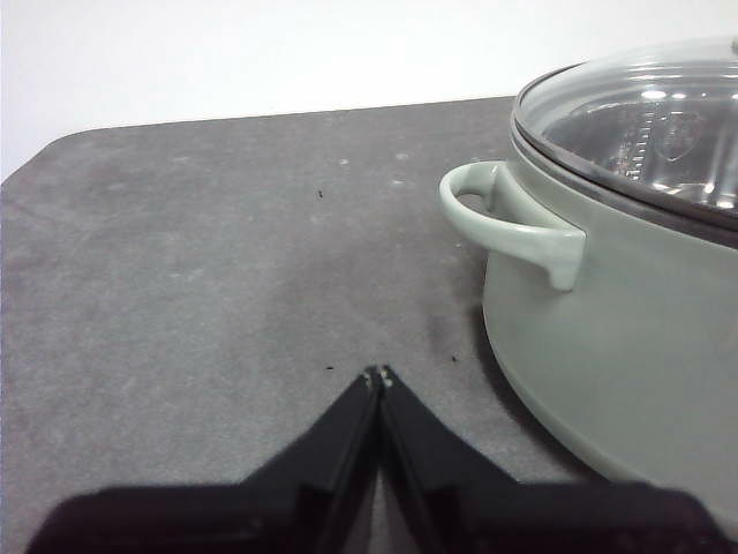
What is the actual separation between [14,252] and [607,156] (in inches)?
18.20

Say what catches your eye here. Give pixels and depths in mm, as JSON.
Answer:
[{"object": "steamer", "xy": [623, 335], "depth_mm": 187}]

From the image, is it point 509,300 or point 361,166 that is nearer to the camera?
point 509,300

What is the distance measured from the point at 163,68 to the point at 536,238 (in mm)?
665

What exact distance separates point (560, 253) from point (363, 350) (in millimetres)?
161

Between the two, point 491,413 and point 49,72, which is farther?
point 49,72

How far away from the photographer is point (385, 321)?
0.34 meters

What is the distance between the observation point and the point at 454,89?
2.482 feet

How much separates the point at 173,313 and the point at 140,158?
338 millimetres

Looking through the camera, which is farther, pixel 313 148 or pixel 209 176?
pixel 313 148

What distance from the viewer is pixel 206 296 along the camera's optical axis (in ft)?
1.23

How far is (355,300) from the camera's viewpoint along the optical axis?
36.2cm

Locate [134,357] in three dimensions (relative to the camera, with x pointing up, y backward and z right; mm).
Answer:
(-49, -324, -150)

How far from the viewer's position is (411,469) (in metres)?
0.08

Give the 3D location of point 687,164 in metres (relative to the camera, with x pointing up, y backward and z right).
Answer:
(0.069, -0.320, 0.188)

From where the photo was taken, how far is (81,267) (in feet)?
1.37

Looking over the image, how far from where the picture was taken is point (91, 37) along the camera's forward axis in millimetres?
665

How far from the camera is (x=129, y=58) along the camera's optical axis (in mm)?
683
